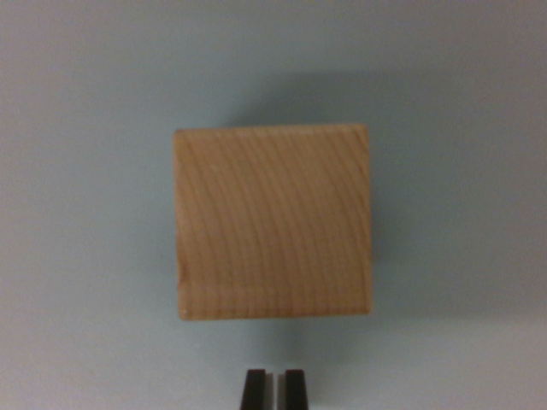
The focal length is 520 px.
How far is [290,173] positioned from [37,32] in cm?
9.5

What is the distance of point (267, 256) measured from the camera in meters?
0.12

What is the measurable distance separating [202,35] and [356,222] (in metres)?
0.08

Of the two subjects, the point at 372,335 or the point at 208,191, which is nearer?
the point at 208,191

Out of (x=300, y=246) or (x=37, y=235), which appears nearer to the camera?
(x=300, y=246)

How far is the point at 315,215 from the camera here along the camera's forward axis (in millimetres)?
116

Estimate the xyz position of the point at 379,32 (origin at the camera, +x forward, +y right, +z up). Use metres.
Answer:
(0.156, 0.031, 0.053)

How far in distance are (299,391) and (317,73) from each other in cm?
9.0

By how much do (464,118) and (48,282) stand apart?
0.443 ft

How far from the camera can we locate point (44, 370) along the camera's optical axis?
16.1cm

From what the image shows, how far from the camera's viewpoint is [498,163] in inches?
6.25

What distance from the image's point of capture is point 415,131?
0.16m

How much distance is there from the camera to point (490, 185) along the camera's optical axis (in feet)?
0.52

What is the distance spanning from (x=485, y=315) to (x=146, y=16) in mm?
136

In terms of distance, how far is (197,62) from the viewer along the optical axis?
15.6 cm

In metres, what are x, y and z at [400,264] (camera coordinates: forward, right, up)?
(0.160, 0.038, -0.016)

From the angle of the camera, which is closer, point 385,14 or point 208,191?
point 208,191

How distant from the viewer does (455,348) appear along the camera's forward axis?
162 millimetres

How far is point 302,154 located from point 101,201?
0.241 feet

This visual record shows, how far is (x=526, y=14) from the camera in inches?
6.15

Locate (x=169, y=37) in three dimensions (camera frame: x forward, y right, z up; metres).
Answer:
(0.156, -0.032, 0.051)
